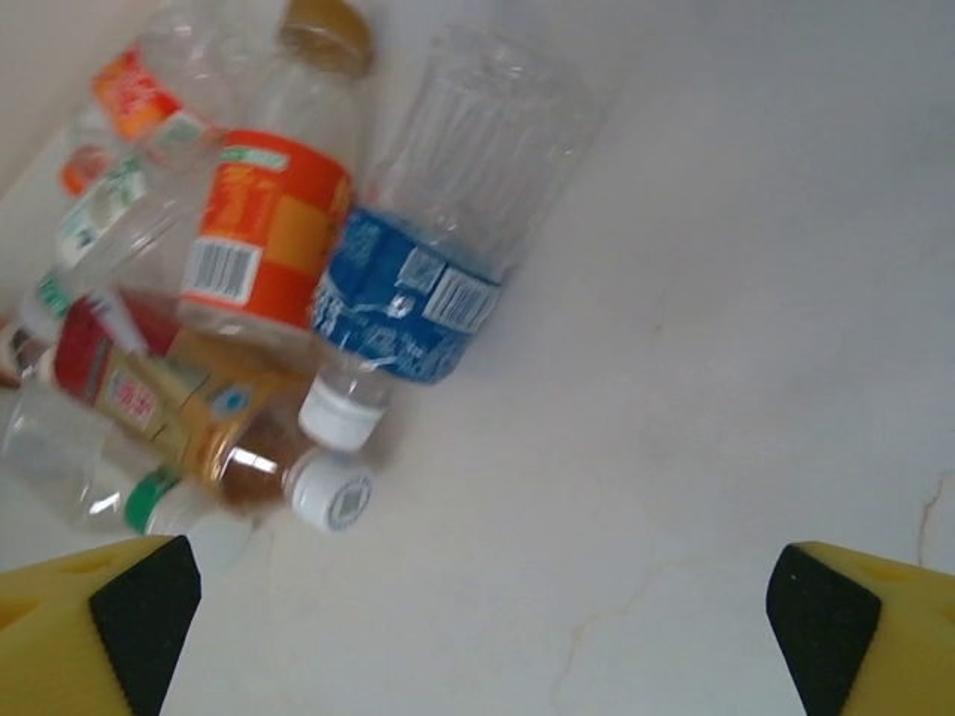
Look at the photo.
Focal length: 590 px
Input: If a hand at the photo's centre reaches for the red-labelled bottle at x=164, y=403, does it go left or right?
Output: Left.
Input: Suppose the orange-labelled bottle at x=276, y=209 and the blue-labelled bottle at x=426, y=252 trade spots. Would the orange-labelled bottle at x=276, y=209 then be the one farther right in the image?
Output: Yes.
Input: Tallying items from right to left across the image, does the blue-labelled bottle at x=426, y=252 get tallied before the orange-labelled bottle at x=276, y=209?
Output: Yes.
Input: In a coordinate system for this image where y increases upward, would the red-labelled bottle at x=164, y=403 get a lower y value than the blue-labelled bottle at x=426, y=252?
Output: Yes.
